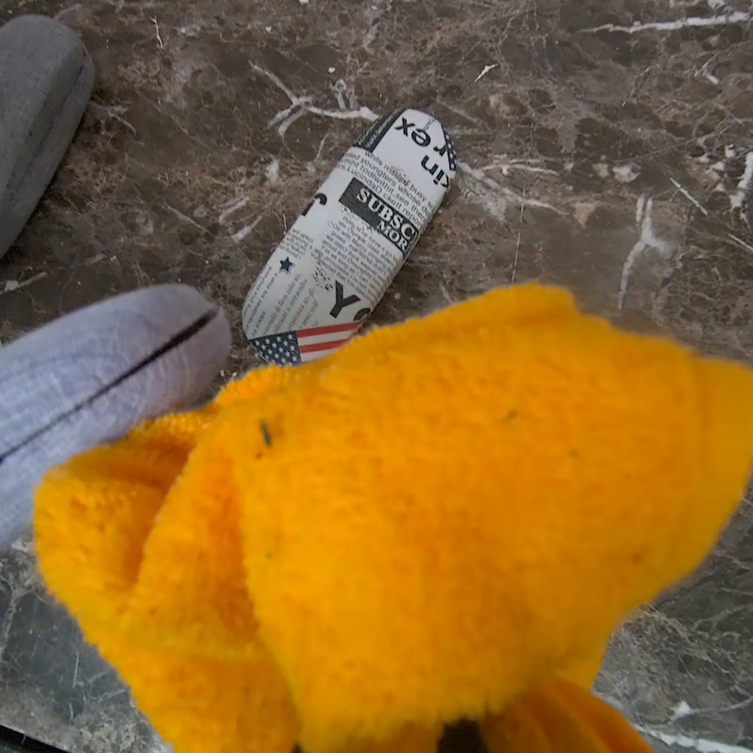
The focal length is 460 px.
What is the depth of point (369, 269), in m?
0.253
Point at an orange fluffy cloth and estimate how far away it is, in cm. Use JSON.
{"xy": [349, 559], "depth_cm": 6.4}
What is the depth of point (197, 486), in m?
0.078
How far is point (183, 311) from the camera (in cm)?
11.5
